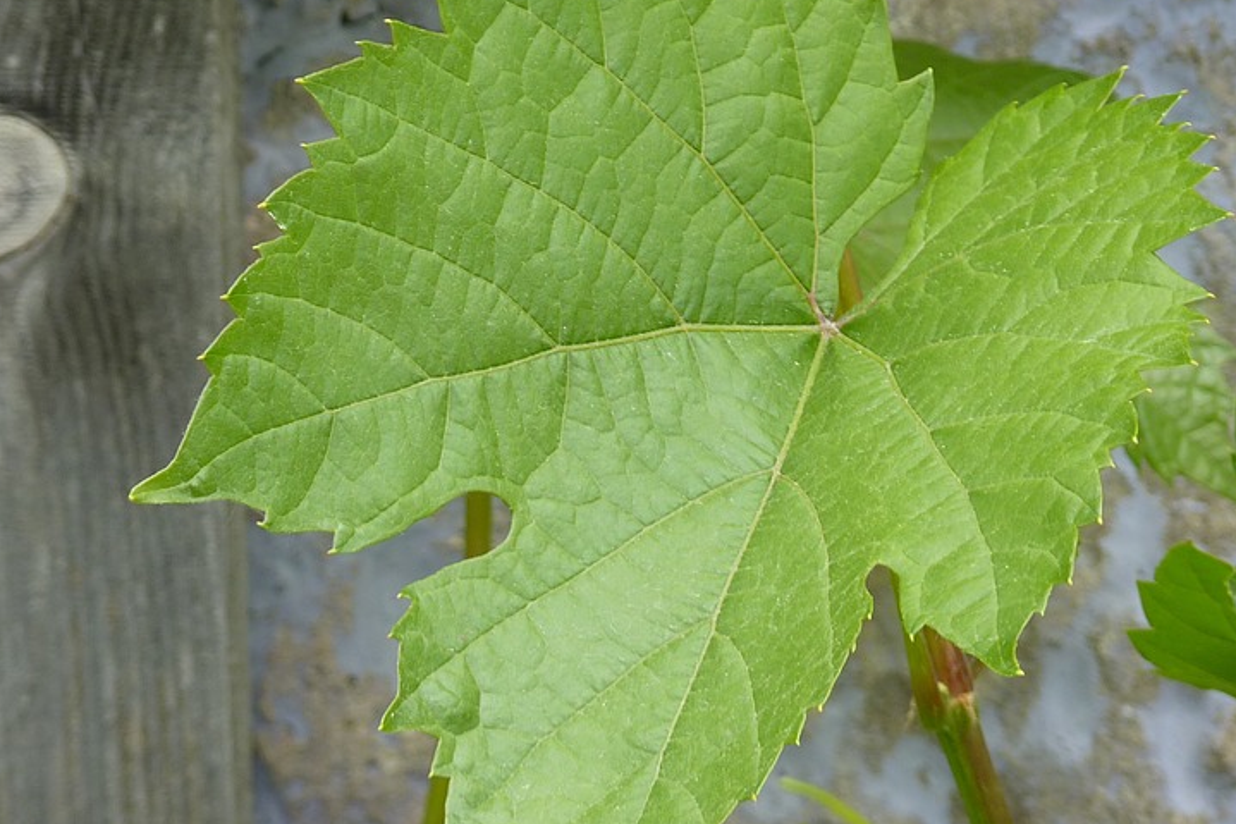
1. hey which is further back, the vertical wooden post or the young grape leaf at pixel (x=674, y=356)
Tell me briefly.
It would be the vertical wooden post.
2. Estimate the distance between the camera and the dark green leaf at pixel (x=948, y=126). Tell me briefly.
It's 0.335 metres away.
3. Give the 3D distance separating the young grape leaf at pixel (x=674, y=356) and the vertical wooden post at pixel (x=52, y=327). Tell me briefly.
Roughly 0.127 metres in a straight line.
